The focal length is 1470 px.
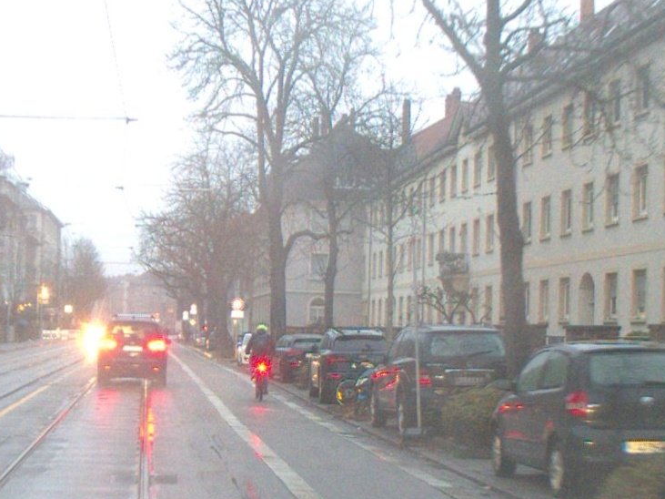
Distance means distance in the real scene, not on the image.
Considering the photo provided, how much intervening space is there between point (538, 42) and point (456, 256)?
5306 cm

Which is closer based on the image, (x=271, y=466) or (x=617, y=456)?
(x=617, y=456)

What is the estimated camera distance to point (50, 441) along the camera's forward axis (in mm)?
19285

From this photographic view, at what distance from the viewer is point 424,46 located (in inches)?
948

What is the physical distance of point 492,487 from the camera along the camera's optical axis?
55.1 feet

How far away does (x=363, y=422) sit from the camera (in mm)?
28737

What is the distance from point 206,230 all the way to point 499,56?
179 ft

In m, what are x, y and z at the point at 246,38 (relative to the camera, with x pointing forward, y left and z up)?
(49.55, 2.90, 6.71)

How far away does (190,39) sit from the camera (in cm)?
5075

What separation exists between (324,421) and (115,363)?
1025 cm

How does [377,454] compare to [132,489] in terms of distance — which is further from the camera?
[377,454]

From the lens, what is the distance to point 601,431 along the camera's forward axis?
14.9m

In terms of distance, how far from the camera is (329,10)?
51.5 metres

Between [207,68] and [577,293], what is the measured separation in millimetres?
14970

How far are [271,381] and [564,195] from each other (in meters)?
23.1

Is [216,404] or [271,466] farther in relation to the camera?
[216,404]

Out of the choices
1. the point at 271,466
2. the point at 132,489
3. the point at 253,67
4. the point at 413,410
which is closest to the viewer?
the point at 132,489

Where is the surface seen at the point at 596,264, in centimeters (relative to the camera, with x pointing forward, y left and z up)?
(5062, -876, -50)

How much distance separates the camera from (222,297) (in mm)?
75212

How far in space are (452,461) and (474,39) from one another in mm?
6947

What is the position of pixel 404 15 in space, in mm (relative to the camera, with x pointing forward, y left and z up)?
(20167, -944, 2995)

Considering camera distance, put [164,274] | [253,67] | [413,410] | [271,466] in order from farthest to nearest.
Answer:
[164,274]
[253,67]
[413,410]
[271,466]

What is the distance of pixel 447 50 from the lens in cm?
2033
